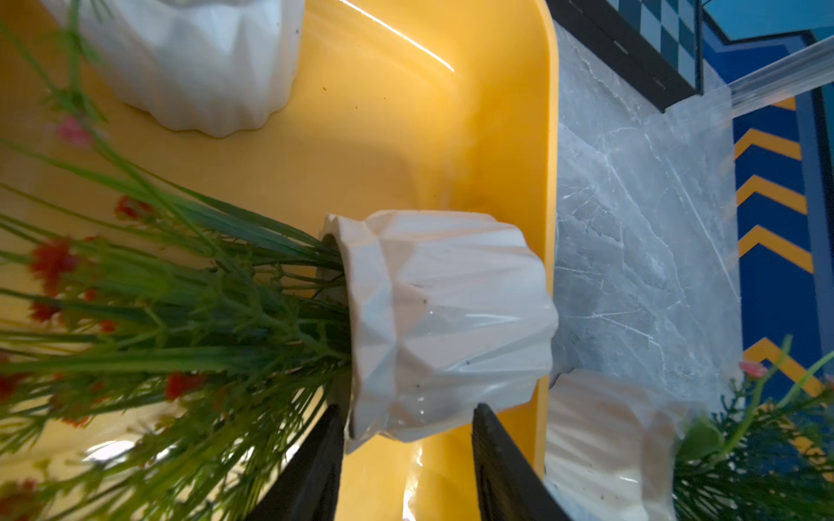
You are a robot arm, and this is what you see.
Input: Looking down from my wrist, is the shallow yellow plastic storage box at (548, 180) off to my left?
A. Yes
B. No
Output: B
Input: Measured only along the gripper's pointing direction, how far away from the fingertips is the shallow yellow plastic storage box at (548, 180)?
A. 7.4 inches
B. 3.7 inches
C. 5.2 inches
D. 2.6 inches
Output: B
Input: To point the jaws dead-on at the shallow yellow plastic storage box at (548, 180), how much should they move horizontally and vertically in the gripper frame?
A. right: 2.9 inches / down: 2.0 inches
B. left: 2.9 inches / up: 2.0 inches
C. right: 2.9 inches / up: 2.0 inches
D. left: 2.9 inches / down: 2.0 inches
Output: C
